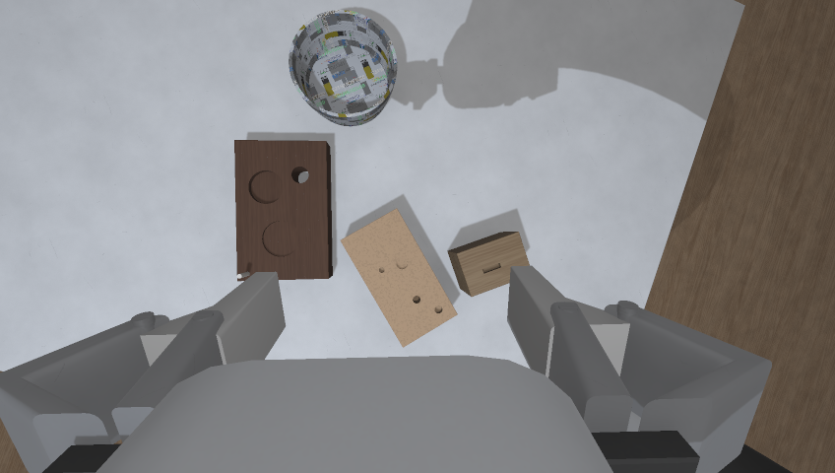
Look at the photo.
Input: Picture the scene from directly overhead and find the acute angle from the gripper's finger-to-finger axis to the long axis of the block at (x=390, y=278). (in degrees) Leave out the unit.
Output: 61
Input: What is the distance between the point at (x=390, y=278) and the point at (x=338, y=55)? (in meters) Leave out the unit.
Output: 0.285
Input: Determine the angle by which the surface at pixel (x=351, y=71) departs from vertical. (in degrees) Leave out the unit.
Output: 90
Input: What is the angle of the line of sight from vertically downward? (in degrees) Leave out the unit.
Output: 5
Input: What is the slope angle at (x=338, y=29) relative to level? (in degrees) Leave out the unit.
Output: 82
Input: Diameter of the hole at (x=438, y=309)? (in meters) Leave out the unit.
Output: 0.010
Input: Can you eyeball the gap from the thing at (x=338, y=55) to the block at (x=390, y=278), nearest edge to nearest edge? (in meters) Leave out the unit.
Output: 0.110
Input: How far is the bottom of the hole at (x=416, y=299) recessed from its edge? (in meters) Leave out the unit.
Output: 0.017
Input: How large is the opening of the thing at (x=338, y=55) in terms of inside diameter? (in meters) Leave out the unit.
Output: 0.111
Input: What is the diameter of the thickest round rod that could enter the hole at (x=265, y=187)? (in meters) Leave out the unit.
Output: 0.039
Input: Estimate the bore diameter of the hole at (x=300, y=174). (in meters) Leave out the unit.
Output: 0.020
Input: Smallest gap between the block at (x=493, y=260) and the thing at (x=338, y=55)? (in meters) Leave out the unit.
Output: 0.186
